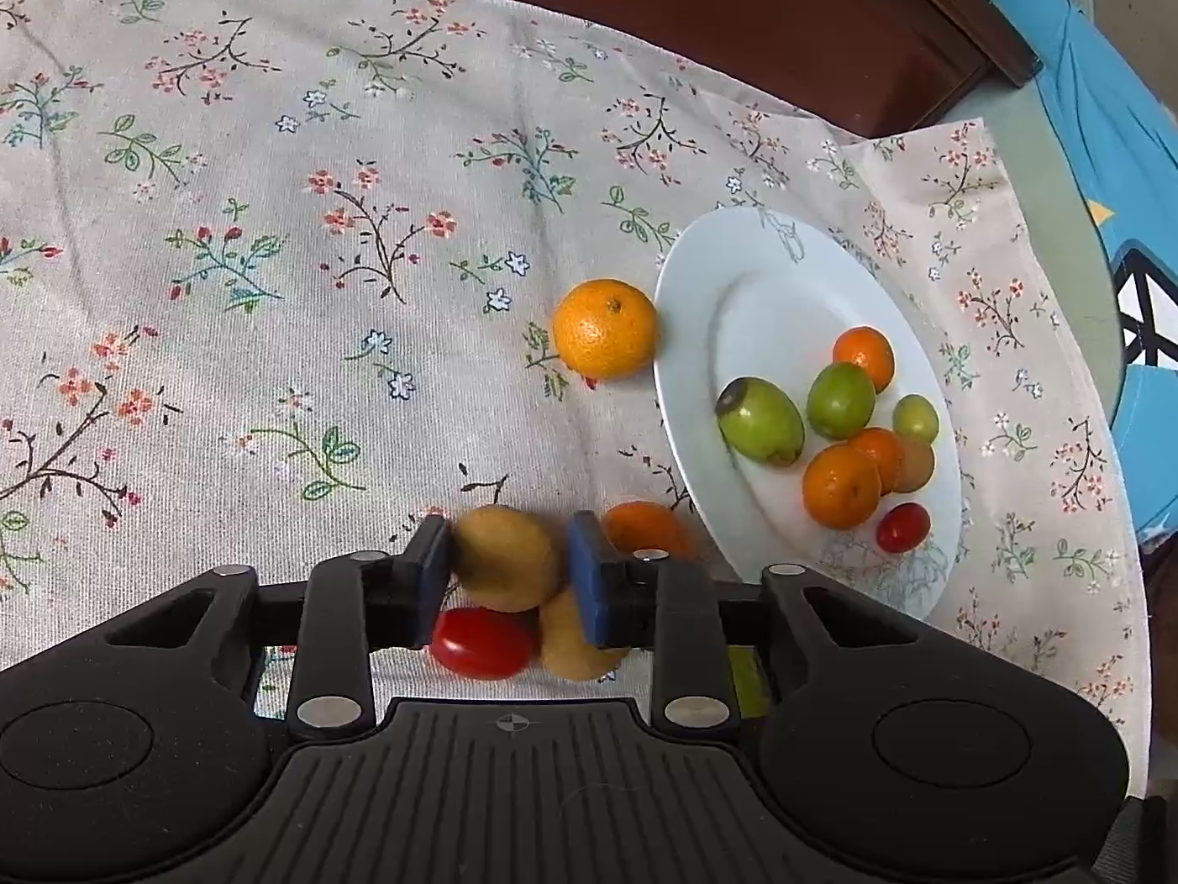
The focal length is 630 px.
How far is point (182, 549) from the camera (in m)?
0.14
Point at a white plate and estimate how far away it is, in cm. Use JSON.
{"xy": [758, 292], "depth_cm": 26.4}
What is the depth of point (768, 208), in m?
0.28
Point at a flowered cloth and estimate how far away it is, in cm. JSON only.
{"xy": [212, 258], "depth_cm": 17.8}
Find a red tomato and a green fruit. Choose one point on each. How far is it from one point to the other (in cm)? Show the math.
Red tomato: at (482, 644), depth ≈ 14.7 cm
Green fruit: at (758, 418), depth ≈ 20.5 cm
Offset in the image plane ≈ 10.6 cm
Depth offset = 20.5 - 14.7 = 5.8 cm
Total distance = √(offset in the image plane² + depth offset²) = √(10.6² + 5.8²) = 12.1 cm
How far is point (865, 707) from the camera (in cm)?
5.6
